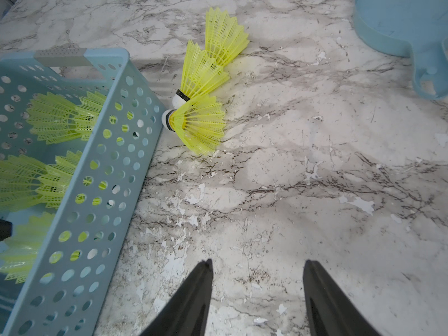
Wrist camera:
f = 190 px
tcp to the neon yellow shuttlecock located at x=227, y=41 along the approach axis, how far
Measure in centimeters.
22.4 cm
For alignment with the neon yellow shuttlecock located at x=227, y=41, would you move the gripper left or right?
Left
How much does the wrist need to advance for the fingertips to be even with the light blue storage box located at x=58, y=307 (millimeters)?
26 mm
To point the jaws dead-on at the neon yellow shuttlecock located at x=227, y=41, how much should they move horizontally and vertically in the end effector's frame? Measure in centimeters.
Left by 3.4 cm and up by 11.5 cm
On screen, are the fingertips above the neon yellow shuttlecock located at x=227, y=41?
No
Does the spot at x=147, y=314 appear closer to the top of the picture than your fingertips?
No
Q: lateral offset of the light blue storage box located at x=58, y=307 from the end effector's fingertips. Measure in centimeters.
Left by 15.9 cm
